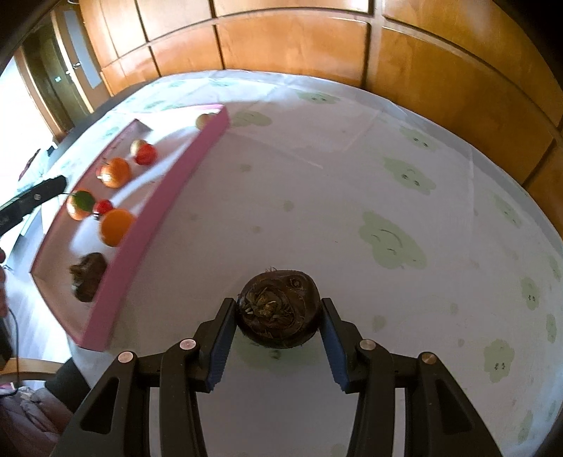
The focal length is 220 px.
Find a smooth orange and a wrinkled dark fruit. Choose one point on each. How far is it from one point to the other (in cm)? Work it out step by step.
Smooth orange: at (116, 223), depth ~ 15.0 cm
Wrinkled dark fruit: at (278, 305), depth ~ 10.3 cm
Offset across the image ~ 14.9 cm
Depth offset = 15.0 - 10.3 = 4.7 cm
Distance = sqrt(offset across the image**2 + depth offset**2) = sqrt(14.9**2 + 4.7**2) = 15.6 cm
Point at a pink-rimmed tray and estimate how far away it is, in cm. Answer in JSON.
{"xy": [153, 195], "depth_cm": 16.0}
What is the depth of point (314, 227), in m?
0.173
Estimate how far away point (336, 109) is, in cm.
25.9
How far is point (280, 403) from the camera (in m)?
0.114
